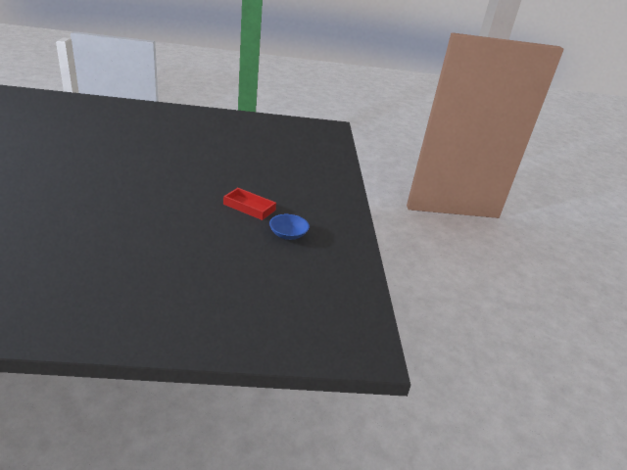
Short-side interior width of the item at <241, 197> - 4.7 cm
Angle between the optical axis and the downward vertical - 57 deg
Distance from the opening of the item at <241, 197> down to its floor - 1.7 cm
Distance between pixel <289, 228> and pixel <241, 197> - 16.4 cm
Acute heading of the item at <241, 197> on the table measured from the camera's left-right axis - 29 deg
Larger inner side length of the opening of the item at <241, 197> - 9.9 cm
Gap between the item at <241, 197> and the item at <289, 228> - 3.3 cm
